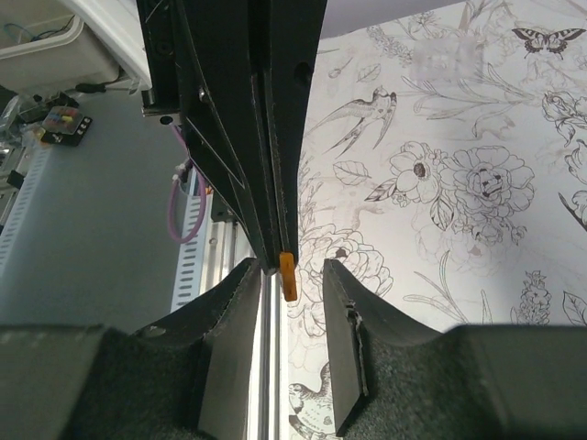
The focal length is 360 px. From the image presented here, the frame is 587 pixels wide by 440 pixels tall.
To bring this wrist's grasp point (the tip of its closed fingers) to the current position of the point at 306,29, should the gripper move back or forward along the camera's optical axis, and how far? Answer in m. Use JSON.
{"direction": "back", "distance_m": 0.020}

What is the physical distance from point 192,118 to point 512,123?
460 millimetres

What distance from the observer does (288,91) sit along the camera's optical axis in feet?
0.45

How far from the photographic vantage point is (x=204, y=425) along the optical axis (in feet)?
0.22

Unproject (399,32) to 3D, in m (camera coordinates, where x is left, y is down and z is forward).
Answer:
(-0.176, -0.325, 0.613)

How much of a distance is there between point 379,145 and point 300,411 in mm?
357

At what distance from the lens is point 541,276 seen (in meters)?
0.38

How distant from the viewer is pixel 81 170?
2.228 feet

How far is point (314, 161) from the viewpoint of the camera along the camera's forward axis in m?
0.53

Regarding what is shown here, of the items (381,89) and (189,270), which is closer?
(189,270)

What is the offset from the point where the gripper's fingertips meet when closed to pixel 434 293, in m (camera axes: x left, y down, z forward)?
(-0.159, 0.062, 0.250)

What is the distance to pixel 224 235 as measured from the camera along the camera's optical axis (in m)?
0.51

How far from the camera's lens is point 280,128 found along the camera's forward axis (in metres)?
0.14

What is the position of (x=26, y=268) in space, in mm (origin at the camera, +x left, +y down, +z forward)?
(454, 77, 598)

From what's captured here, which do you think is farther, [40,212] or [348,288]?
[40,212]

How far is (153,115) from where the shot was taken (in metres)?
0.18

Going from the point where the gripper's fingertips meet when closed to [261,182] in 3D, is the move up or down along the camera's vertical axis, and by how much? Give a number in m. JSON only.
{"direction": "up", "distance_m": 0.034}

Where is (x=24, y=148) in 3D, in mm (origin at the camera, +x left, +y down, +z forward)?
(583, -159, 764)

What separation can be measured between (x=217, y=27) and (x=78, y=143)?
738 mm

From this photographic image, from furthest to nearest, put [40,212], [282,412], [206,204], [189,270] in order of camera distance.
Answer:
[40,212]
[206,204]
[189,270]
[282,412]

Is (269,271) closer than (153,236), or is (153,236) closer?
(269,271)

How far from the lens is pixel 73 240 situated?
1.958ft

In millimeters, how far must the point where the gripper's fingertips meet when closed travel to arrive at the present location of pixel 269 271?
12

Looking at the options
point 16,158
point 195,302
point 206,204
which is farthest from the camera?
point 16,158

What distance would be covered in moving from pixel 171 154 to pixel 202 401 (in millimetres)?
618

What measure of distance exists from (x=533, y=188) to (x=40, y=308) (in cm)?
70.7

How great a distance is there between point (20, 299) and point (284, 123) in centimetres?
63.3
